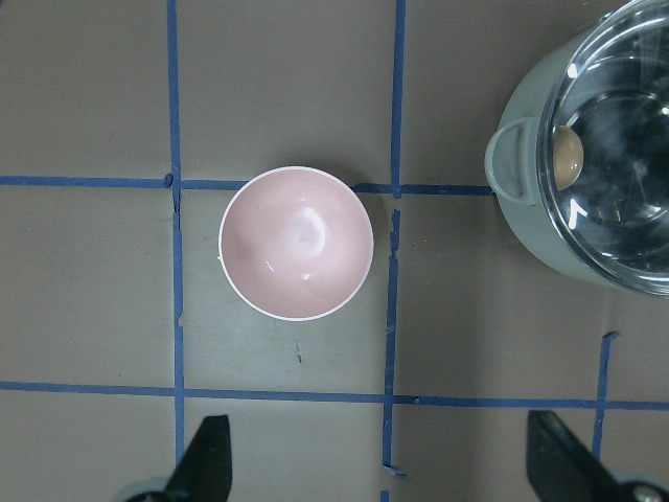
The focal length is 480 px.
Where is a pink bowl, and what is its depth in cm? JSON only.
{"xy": [296, 240], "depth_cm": 51.8}
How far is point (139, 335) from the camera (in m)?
0.542
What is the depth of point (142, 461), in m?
0.560
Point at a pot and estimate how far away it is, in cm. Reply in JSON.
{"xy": [577, 154], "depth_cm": 44.0}
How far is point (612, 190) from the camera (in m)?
0.472
